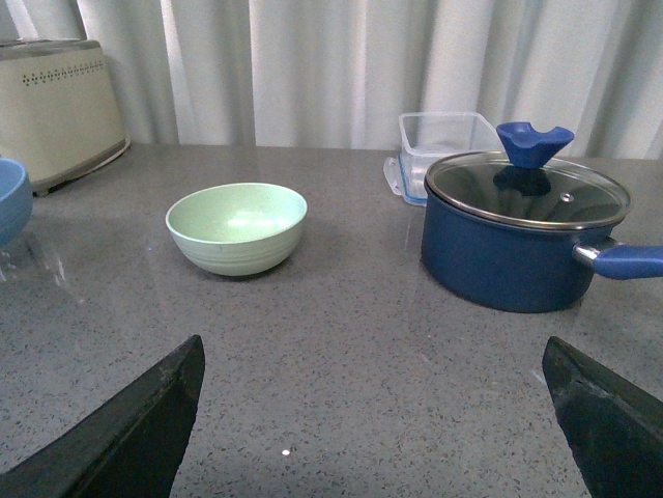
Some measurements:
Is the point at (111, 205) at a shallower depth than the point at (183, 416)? no
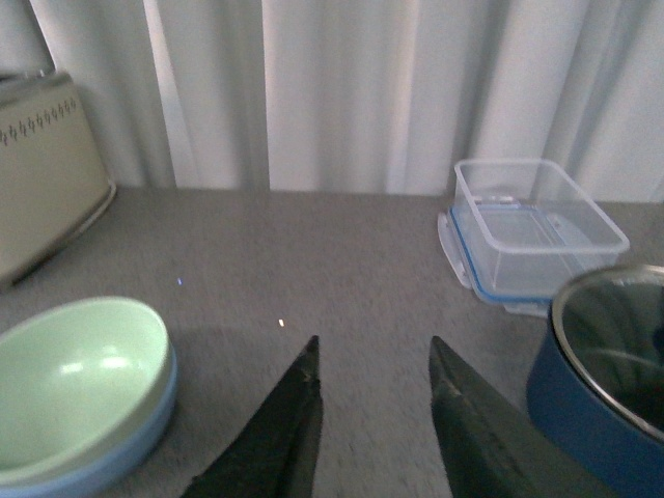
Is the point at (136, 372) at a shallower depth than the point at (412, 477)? no
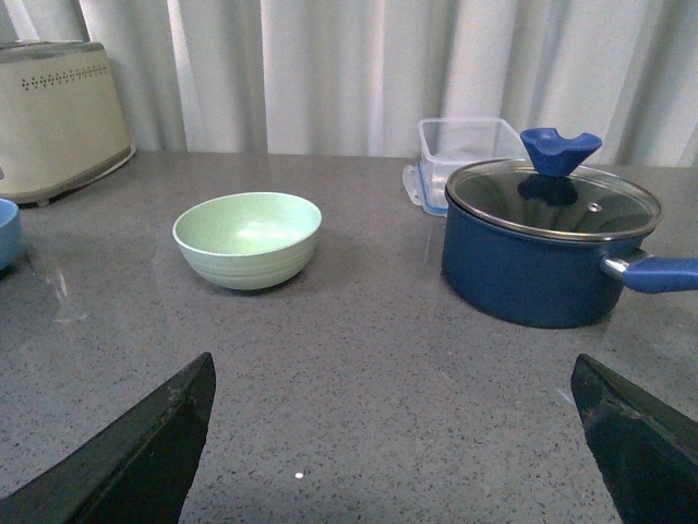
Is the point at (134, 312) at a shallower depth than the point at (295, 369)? no
